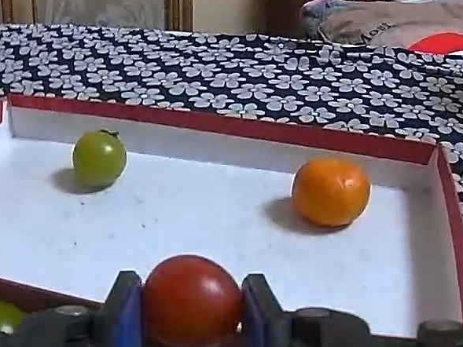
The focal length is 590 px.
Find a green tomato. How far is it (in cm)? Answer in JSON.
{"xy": [97, 154], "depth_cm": 36.4}
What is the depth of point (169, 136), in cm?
40.6
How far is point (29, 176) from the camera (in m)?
0.390
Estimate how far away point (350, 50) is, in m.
0.660
